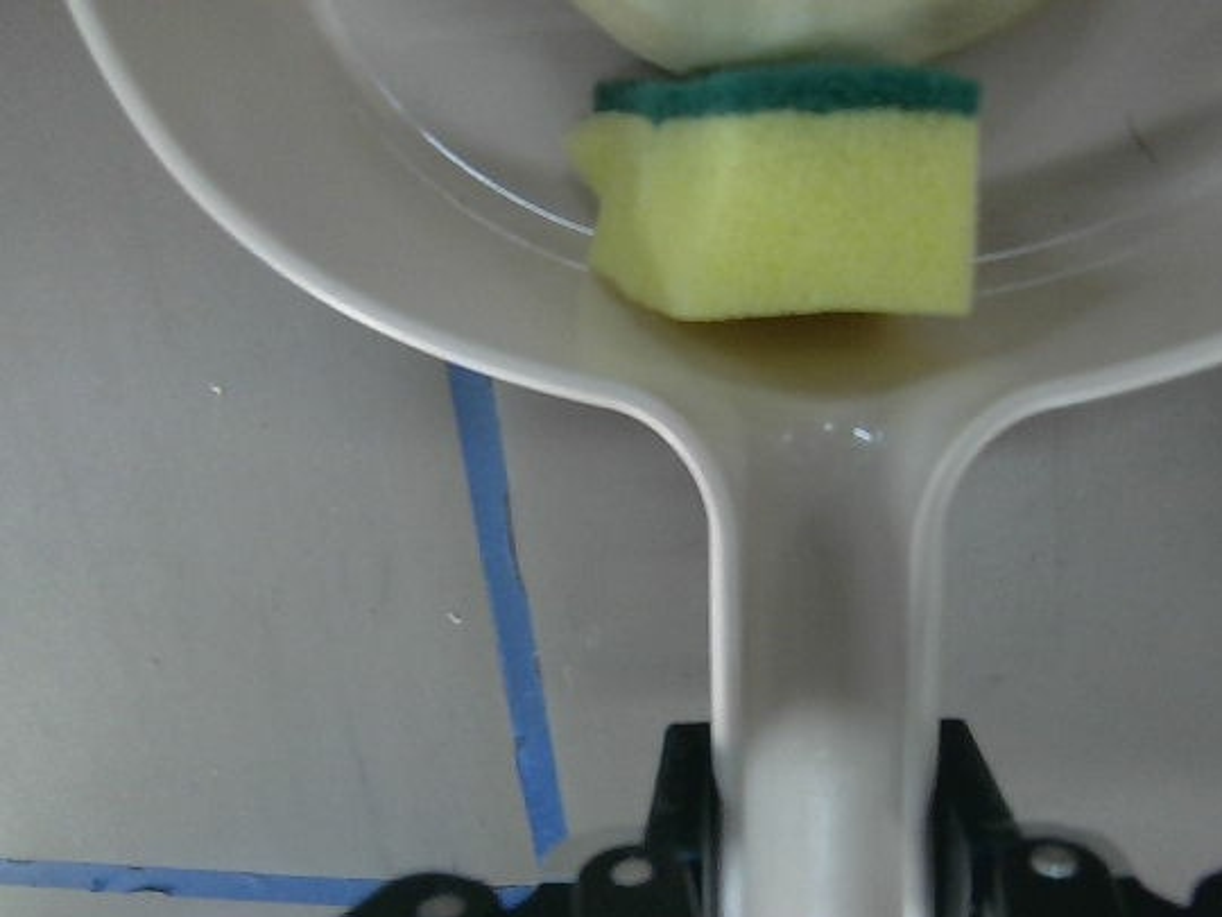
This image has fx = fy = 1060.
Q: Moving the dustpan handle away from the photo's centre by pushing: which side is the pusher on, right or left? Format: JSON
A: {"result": "left"}
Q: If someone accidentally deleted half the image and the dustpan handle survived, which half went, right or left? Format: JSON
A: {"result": "left"}
